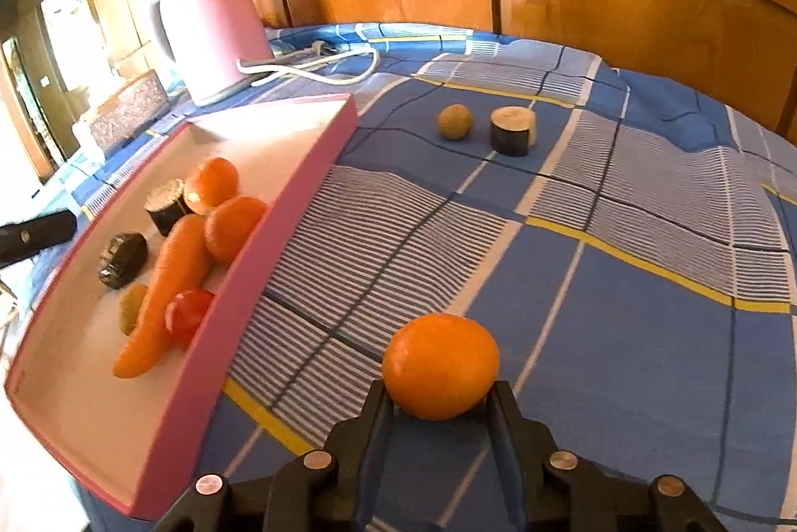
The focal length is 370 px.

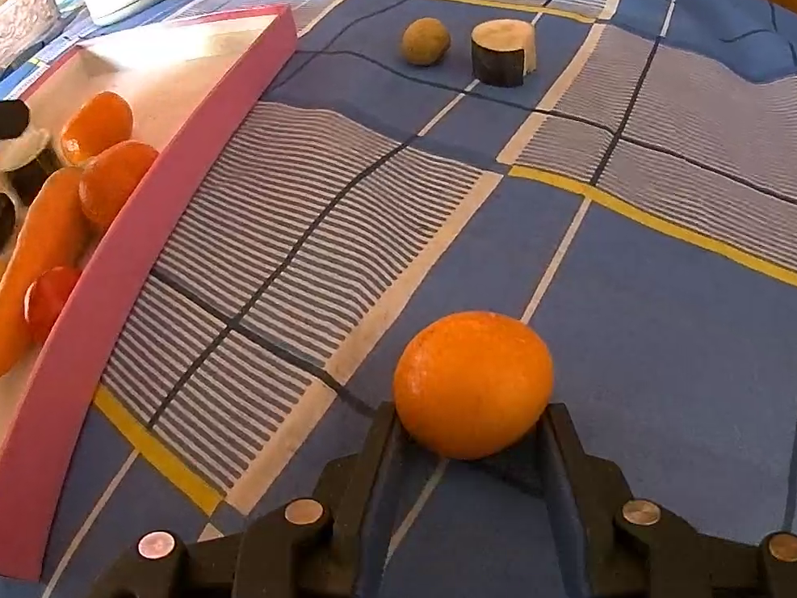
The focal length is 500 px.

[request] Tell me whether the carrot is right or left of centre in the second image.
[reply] left
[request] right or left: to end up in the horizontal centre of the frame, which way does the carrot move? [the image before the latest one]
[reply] right
